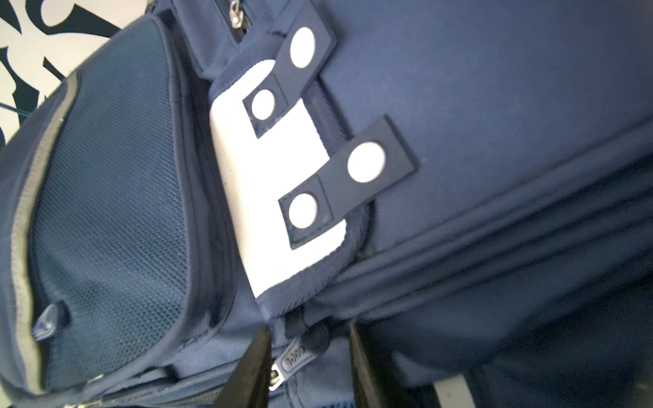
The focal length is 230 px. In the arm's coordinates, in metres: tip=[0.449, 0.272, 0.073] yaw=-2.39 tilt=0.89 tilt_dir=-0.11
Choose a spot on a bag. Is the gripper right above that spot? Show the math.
Bag: pixel (298, 166)
Going straight down, the gripper lands at: (312, 335)
Error right in the picture ≈ -0.003 m
Error up in the picture ≈ 0.067 m
Picture right, in the arm's axes = (cos(yaw), sin(yaw)) = (cos(-2.39), sin(-2.39)) = (-0.731, -0.683)
Picture up, in the arm's axes = (-sin(yaw), cos(yaw)) = (0.683, -0.731)
Move = error right × picture right + error up × picture up = -0.003 × (-0.731, -0.683) + 0.067 × (0.683, -0.731) = (0.048, -0.047) m
Target = tip + move = (0.449, 0.272) + (0.048, -0.047) = (0.497, 0.225) m
Distance to move = √(0.048² + (-0.047)²) = 0.067 m
Lined up (within 0.02 m)? 0.067 ≥ 0.02, so no
